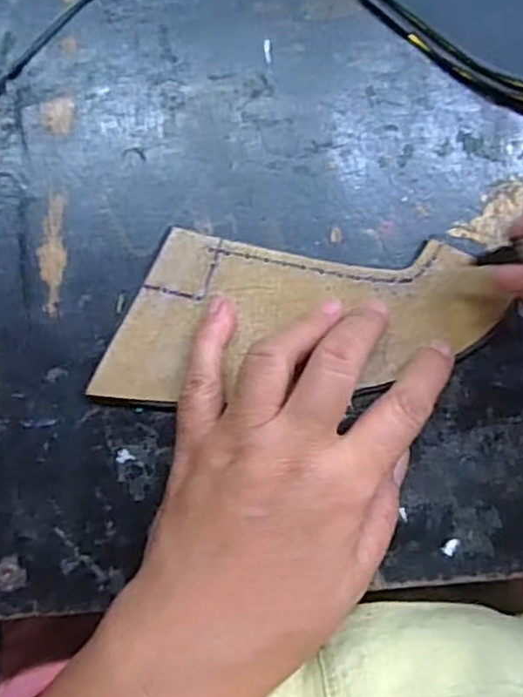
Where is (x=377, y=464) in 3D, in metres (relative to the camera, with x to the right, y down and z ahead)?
(0.044, 0.043, 0.250)

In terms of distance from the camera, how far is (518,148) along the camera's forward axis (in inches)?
12.01

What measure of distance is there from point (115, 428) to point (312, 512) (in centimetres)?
9.2

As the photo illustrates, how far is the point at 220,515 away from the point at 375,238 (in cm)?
13.8

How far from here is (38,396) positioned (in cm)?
27.5

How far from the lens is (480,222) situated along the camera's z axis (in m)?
0.30

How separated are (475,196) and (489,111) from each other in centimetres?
4.2

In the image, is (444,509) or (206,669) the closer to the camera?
(206,669)

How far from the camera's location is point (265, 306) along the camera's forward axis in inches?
11.18

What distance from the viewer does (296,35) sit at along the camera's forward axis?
0.964ft

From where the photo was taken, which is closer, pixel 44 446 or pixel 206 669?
pixel 206 669

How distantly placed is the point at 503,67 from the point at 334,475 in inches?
7.89

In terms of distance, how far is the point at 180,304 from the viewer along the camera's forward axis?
0.916 ft

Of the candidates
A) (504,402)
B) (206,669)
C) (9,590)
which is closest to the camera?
(206,669)

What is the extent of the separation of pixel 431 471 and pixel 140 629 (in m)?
0.14

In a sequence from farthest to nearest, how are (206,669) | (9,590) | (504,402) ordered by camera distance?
1. (504,402)
2. (9,590)
3. (206,669)

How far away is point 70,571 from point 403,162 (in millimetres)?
223

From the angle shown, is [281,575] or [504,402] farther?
[504,402]

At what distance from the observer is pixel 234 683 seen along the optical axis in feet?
0.74

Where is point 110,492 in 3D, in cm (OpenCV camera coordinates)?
(-6.1, 5.8, 27.7)

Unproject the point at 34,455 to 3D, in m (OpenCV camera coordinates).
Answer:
(-0.090, 0.042, 0.273)

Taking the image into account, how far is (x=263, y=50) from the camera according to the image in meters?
0.29

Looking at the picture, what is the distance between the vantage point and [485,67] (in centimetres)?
29.4
